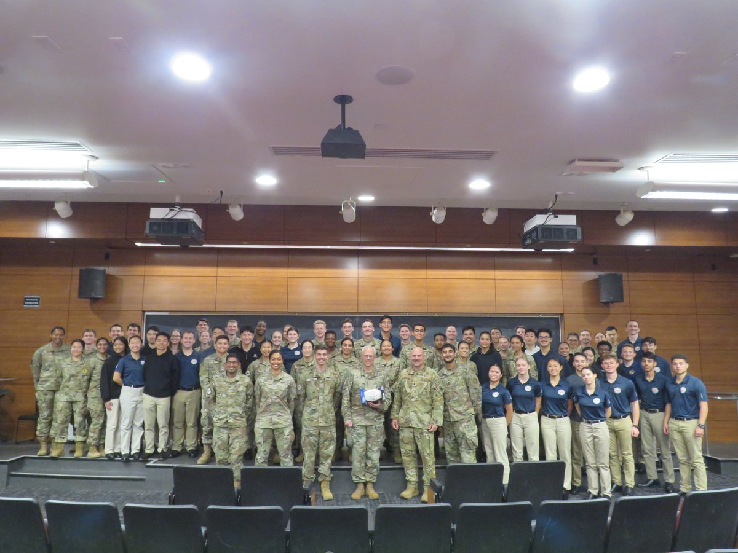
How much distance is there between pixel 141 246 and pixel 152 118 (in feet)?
14.3

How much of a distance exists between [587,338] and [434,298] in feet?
8.14

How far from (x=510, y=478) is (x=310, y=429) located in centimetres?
222

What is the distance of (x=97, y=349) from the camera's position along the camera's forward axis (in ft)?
21.4

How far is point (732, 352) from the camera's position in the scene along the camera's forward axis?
850 centimetres

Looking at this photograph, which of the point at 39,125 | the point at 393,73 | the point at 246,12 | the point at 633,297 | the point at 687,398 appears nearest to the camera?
the point at 246,12

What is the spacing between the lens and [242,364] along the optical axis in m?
6.19

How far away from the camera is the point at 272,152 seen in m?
5.29

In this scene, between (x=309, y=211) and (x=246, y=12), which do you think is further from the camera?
(x=309, y=211)

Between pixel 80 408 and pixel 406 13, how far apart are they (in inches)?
239

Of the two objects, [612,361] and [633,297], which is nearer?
[612,361]

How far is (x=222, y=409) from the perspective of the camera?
17.7ft

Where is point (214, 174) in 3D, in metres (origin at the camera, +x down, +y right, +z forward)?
(-1.30, -1.96, 6.11)

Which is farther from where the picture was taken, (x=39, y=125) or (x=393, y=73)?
(x=39, y=125)

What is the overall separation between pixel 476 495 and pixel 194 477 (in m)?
2.30

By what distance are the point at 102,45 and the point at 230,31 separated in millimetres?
929

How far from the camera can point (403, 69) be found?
3.55 m

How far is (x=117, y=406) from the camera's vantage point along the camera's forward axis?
604 cm

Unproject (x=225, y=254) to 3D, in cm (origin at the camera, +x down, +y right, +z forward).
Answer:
(-39, -248, 831)

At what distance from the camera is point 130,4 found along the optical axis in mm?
2848

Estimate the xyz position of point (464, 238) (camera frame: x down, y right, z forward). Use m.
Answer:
(-0.64, 1.58, 8.00)

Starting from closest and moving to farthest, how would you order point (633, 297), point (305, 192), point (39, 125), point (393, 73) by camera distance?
point (393, 73), point (39, 125), point (305, 192), point (633, 297)

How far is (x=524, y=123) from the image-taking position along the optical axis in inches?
178
